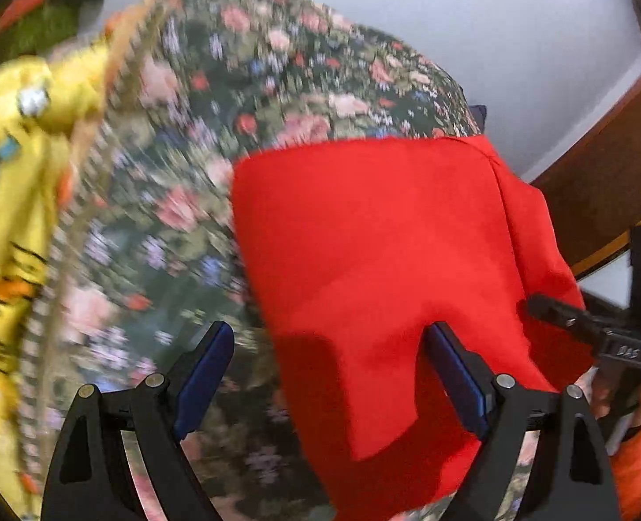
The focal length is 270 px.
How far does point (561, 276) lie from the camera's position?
0.139 m

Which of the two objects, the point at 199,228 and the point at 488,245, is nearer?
the point at 488,245

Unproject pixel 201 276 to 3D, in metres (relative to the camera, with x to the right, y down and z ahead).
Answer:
(-0.101, 0.014, 0.214)

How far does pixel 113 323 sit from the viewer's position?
0.551 ft

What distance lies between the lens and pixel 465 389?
73mm

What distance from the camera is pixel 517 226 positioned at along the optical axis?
167 mm

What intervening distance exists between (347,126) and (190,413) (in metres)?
0.304

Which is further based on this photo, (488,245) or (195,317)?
(195,317)

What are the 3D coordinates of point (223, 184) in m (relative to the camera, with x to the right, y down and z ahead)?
(-0.108, -0.083, 0.277)

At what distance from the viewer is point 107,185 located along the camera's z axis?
209 mm

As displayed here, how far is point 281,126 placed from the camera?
29.1 centimetres

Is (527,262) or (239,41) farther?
(239,41)

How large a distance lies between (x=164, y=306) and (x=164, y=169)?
0.508 feet

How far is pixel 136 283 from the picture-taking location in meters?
0.191

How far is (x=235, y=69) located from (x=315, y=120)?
0.124 metres

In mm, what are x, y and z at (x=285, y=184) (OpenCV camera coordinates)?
(-22, -47, 163)

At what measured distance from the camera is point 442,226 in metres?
0.163

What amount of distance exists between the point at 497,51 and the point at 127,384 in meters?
1.667

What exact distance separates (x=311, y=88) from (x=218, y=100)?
13.2 centimetres

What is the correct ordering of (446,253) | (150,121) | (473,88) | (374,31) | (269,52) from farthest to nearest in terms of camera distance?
(473,88) → (374,31) → (269,52) → (150,121) → (446,253)

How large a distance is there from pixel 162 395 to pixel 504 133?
1955mm

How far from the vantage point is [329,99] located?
307 mm

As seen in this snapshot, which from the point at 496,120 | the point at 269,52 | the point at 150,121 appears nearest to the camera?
the point at 150,121
